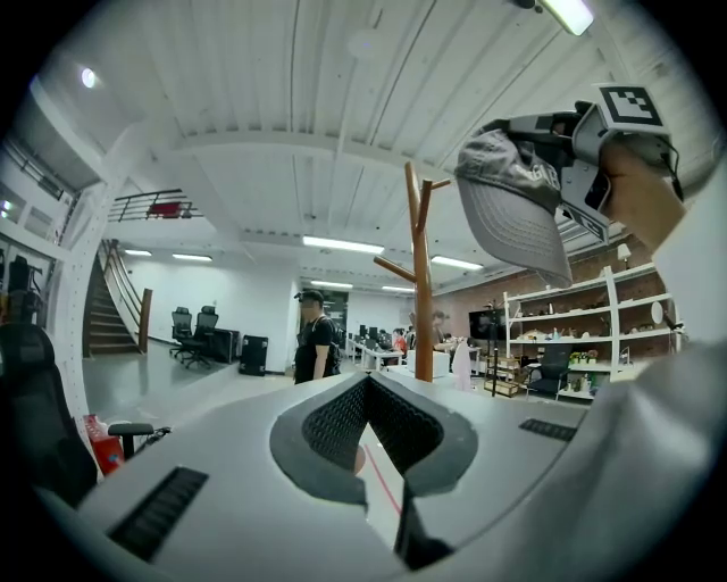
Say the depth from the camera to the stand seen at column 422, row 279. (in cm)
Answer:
Around 31 cm.
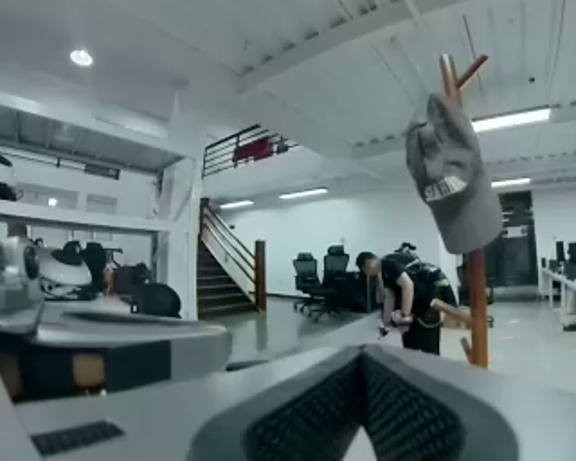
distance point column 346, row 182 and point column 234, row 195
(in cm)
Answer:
Around 245 cm.
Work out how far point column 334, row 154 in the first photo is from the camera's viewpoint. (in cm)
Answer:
Around 120 cm.
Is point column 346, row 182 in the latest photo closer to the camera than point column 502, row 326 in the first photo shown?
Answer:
Nope.
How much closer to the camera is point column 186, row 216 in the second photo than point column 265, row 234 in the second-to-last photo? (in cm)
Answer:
118 cm.
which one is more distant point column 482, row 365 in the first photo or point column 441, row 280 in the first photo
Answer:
Point column 441, row 280 in the first photo.
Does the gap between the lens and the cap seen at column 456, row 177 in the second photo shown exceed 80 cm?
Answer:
Nope.
